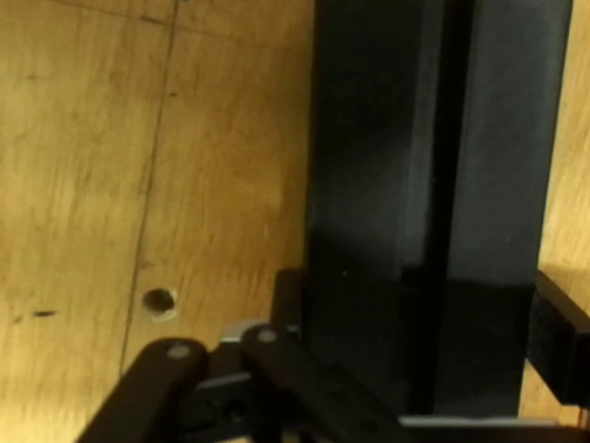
line length the grooved black bar located at (397, 137) to pixel (247, 192) (inches) = 1.9
farther of pixel (227, 121) and the grooved black bar located at (397, 137) = pixel (227, 121)
pixel (374, 125) depth estimate (inches) = 5.3
pixel (451, 48) distance from viewpoint (inches) = 5.5
spatial distance pixel (79, 130) to pixel (206, 219) (inches) = 1.7
viewer distance to pixel (247, 192) (inches) = 6.3
lens-to-pixel (108, 131) distance (inches) = 6.2
distance from camera to pixel (79, 130) (inches) = 6.1
